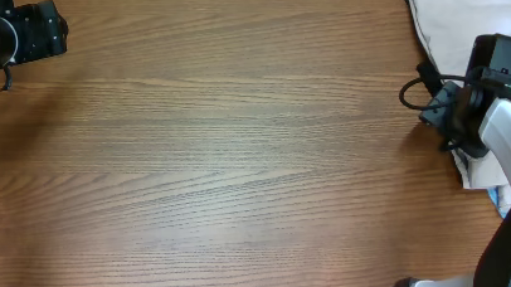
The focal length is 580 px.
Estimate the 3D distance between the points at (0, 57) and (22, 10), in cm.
7.1
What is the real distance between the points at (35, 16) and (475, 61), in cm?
55.1
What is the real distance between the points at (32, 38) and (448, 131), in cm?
58.4
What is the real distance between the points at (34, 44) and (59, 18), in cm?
7.8
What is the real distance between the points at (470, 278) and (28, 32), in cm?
54.5
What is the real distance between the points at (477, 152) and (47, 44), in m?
0.60
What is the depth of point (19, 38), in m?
0.68
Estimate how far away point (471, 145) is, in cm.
80.6
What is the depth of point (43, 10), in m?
0.71
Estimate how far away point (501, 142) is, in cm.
59.0
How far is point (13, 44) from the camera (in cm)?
66.6
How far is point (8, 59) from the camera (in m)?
0.67
